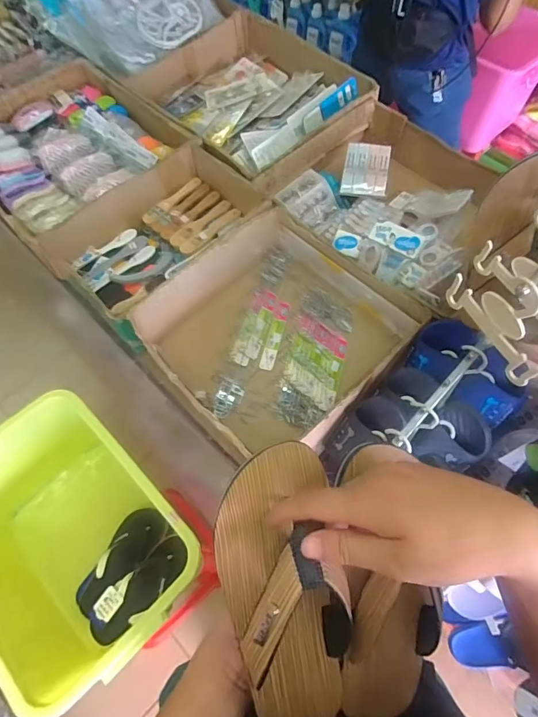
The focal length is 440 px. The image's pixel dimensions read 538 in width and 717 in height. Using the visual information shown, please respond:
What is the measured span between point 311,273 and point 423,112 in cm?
73.7

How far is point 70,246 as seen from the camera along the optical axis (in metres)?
1.02

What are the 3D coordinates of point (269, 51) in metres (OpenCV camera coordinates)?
(0.001, -0.976, 1.383)

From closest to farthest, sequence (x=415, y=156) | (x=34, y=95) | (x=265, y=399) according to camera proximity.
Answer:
(x=265, y=399)
(x=415, y=156)
(x=34, y=95)

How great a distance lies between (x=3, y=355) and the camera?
2.00 meters

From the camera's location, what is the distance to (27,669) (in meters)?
0.99

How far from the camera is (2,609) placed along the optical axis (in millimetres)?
985

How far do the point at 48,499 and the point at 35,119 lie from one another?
1.07 metres

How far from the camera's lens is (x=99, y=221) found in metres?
1.05

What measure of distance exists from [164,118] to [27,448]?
36.55 inches

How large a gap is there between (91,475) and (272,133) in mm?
1018

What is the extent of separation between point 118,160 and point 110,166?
0.171 ft

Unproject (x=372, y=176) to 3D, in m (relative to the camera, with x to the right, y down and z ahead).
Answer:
(0.263, -0.466, 1.113)

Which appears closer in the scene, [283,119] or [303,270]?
[303,270]

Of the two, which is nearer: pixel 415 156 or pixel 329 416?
pixel 329 416

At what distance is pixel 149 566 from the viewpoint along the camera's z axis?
96.0 centimetres

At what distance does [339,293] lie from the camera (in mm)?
1000

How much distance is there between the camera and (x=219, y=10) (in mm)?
1378

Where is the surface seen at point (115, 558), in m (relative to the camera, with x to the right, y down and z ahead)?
(-0.344, 0.448, 0.974)

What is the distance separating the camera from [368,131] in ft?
4.03

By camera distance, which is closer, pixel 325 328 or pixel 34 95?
pixel 325 328

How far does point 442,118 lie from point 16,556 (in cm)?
171.8

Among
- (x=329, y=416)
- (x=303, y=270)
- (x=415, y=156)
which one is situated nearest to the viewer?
(x=329, y=416)
